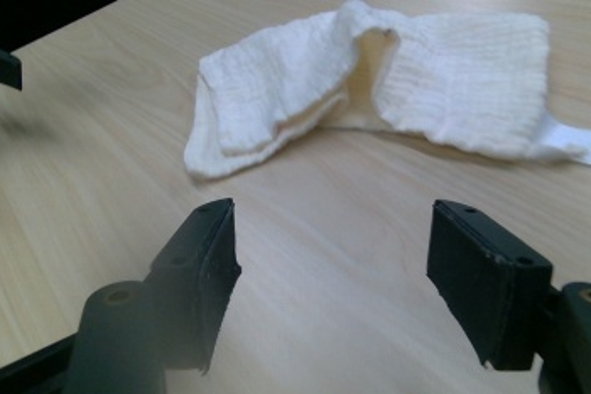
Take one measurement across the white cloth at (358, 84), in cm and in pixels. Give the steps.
Actual size ≈ 24.2 cm
Endpoints: (196, 93), (543, 75)
Size in pixels = √((543 - 196)² + (93 - 75)²) = 347 px
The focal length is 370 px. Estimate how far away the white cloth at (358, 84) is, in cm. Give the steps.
Depth = focal length · actual size / size in pixels = 370 · 24.2 / 347 = 25.8 cm
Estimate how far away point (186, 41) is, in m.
0.365
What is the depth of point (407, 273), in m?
0.174
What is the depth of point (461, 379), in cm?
14.3
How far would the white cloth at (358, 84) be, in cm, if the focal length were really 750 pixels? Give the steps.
Depth = focal length · actual size / size in pixels = 750 · 24.2 / 347 = 52.3 cm
